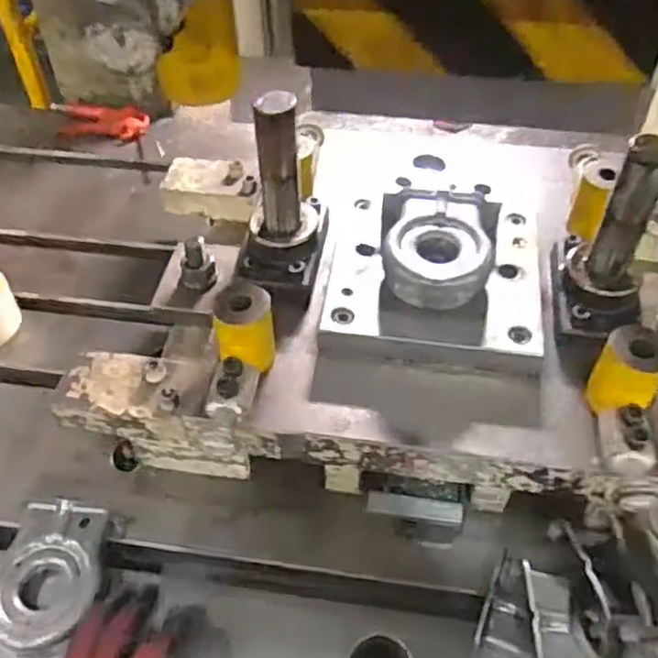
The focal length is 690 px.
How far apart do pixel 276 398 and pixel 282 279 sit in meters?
0.13

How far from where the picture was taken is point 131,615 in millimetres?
508

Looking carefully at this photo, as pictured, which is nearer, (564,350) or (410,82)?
(410,82)

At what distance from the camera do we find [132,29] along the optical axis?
0.972ft

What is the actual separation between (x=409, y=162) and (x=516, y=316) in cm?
43.7

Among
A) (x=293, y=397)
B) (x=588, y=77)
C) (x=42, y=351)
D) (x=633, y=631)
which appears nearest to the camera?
(x=588, y=77)

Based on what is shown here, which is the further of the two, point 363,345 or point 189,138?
point 189,138

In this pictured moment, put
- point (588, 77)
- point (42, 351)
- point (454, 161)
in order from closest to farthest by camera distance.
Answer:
point (588, 77)
point (42, 351)
point (454, 161)

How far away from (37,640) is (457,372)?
1.393 ft

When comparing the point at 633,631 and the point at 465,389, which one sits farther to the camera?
the point at 465,389

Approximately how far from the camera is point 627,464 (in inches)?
21.02

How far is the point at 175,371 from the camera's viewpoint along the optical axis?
641mm

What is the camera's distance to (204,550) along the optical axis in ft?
2.11

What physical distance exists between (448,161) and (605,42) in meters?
0.64

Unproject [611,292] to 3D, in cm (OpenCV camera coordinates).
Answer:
(26.1, -3.3, 63.4)

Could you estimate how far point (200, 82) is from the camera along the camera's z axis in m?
0.42

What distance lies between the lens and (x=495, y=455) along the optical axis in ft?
1.86

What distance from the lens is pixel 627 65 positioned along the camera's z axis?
389 mm

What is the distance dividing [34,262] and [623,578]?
0.72 meters

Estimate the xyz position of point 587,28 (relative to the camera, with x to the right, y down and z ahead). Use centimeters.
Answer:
(14.2, -16.5, 37.8)

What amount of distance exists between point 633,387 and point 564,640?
20.6 cm

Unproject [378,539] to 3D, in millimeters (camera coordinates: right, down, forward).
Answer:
(45, 194, 635)

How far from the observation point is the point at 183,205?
2.787 ft
